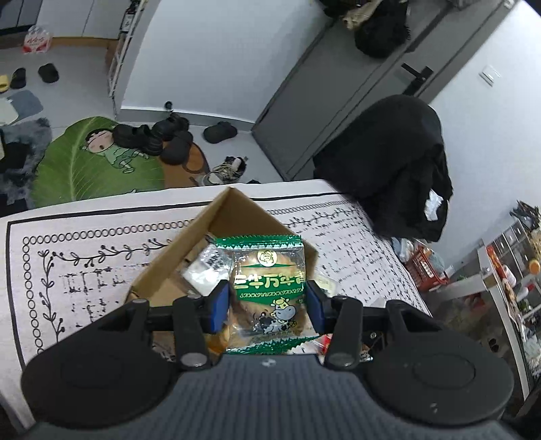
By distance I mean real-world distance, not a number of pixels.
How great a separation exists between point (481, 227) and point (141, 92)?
169.5 cm

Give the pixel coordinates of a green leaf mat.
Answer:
[85, 162]

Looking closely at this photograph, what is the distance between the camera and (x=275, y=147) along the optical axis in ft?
5.119

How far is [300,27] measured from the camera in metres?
1.093

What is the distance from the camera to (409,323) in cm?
8.2

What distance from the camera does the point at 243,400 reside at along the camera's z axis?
46mm

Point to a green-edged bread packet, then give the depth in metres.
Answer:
(267, 288), 0.141 metres

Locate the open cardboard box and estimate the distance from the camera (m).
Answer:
(237, 216), 0.356 m

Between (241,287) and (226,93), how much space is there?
143.8 cm

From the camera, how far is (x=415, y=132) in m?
0.545

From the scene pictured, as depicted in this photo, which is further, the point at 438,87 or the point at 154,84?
the point at 154,84

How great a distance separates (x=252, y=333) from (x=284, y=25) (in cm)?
146.8

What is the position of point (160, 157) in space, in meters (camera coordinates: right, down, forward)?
(-0.497, -0.314, 1.061)

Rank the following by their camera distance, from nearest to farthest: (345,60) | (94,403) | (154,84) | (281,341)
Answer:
(94,403) → (281,341) → (154,84) → (345,60)

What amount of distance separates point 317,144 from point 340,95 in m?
0.311

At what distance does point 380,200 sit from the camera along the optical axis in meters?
0.636

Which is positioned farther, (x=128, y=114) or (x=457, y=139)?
(x=128, y=114)

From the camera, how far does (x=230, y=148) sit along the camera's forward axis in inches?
56.28

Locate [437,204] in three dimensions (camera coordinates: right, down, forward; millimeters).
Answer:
(568, -73, 708)

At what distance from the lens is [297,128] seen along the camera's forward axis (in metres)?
1.419
